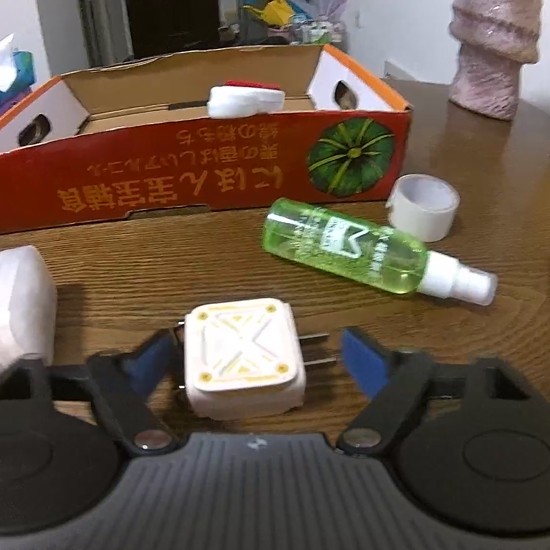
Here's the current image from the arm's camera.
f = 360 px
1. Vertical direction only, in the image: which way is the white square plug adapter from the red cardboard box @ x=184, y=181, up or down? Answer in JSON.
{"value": "down"}
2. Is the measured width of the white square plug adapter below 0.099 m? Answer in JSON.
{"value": true}
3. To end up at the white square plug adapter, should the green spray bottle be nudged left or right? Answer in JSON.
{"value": "left"}
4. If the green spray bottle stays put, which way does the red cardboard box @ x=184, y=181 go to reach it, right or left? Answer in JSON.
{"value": "right"}
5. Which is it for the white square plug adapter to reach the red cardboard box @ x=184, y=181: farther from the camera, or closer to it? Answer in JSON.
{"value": "farther"}
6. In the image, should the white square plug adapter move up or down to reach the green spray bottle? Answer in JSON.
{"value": "up"}
